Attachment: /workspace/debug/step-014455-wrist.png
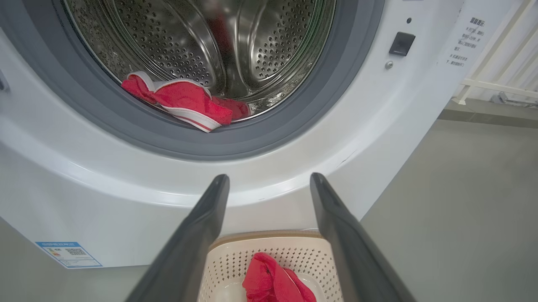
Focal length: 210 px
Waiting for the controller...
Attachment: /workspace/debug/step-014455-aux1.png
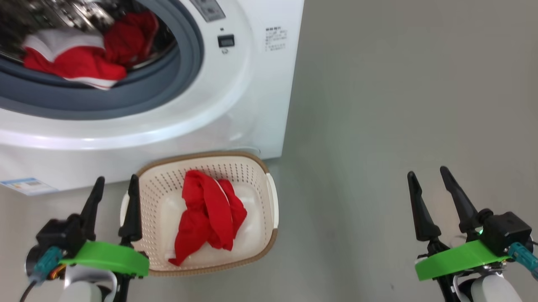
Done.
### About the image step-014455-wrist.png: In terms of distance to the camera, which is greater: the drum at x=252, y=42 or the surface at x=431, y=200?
The surface at x=431, y=200

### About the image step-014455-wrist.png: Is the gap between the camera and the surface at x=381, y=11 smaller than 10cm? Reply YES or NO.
NO

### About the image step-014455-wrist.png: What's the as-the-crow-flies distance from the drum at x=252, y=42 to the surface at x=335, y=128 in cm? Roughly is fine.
36cm

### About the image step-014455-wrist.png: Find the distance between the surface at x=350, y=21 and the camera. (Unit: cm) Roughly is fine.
20cm

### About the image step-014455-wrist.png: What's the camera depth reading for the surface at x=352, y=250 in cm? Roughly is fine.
7cm

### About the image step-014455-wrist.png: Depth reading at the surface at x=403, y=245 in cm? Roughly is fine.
57cm

